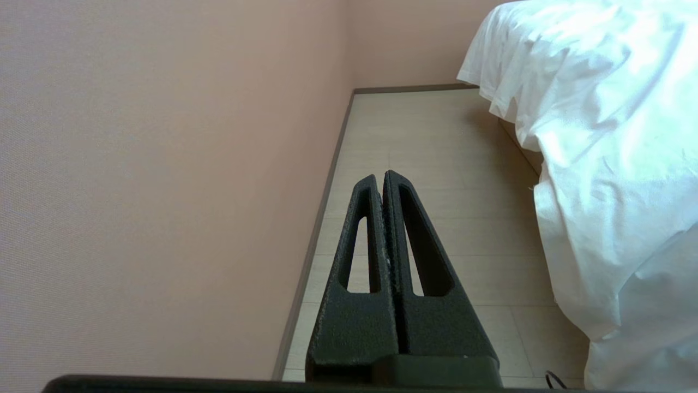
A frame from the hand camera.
distance camera the surface at column 473, row 226 Answer: 125.1 centimeters
how far the surface at column 473, row 226 from the surface at column 274, row 78 Answer: 82.8 centimeters
Calculate the distance from the surface at column 500, row 221 to the surface at column 279, row 362. Answer: 87.8 centimeters
Is the surface at column 274, row 78 at a shallower depth than the surface at column 500, row 221? Answer: yep
Depth reading at the surface at column 279, row 362? Answer: 82.3 centimeters
